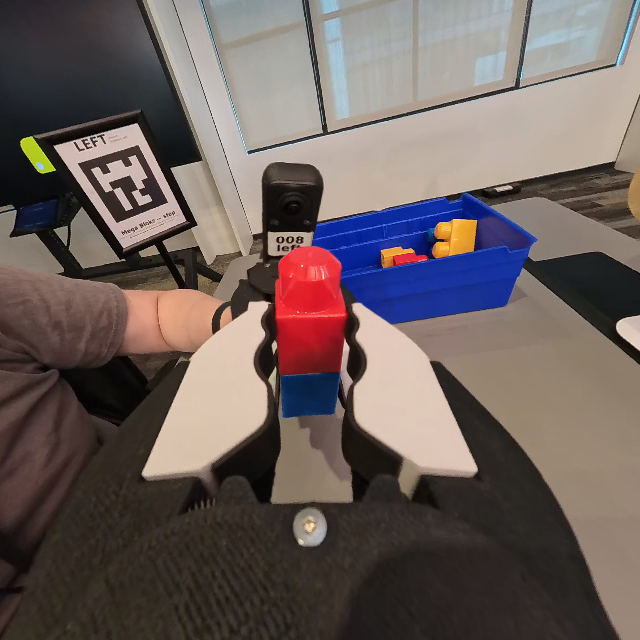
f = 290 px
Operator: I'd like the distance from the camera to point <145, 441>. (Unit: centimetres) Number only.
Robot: 6.8
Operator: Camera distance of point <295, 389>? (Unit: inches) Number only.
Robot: 5.8
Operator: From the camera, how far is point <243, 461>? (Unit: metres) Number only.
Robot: 0.067
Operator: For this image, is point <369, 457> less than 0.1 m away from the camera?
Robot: yes
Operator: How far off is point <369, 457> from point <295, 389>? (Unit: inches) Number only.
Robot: 3.2
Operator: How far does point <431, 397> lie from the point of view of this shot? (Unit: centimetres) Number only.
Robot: 8.1
